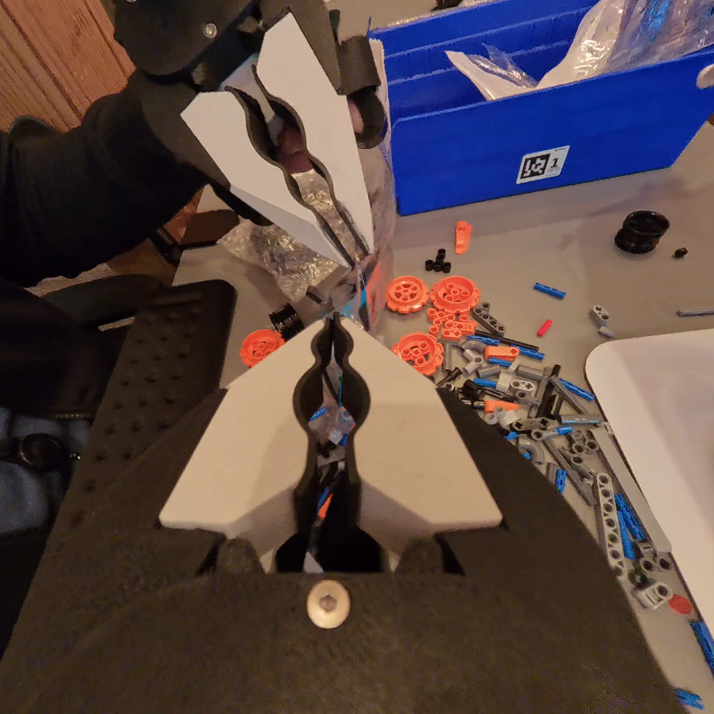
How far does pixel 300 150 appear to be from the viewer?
201 millimetres

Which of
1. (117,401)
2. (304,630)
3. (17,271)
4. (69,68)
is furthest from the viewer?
(69,68)

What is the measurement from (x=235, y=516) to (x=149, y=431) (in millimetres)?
248

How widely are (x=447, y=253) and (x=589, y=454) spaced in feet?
0.678

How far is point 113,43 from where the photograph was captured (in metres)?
0.499

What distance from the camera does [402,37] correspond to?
410mm

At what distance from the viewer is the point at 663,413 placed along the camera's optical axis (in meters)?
0.247

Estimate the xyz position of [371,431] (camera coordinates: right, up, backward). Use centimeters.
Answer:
(0.3, -1.7, -8.3)

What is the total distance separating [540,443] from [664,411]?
0.263 feet

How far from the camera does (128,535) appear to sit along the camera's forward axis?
0.059 metres

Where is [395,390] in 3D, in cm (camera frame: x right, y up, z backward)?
(1.0, -0.9, -9.6)

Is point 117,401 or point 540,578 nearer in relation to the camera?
point 540,578

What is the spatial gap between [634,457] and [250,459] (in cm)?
25.3

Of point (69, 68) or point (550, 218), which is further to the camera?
point (69, 68)

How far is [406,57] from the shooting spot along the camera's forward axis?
0.424 meters

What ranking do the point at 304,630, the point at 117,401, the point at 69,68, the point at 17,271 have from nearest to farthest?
the point at 304,630 → the point at 117,401 → the point at 17,271 → the point at 69,68

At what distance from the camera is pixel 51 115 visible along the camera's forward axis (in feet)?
1.482

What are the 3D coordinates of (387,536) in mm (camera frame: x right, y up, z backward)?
(6, -36, -73)

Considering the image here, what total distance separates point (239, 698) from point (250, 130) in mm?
182

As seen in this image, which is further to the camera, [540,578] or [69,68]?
[69,68]

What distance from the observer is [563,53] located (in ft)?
1.430

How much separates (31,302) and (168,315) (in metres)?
0.113

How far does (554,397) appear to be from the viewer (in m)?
0.259
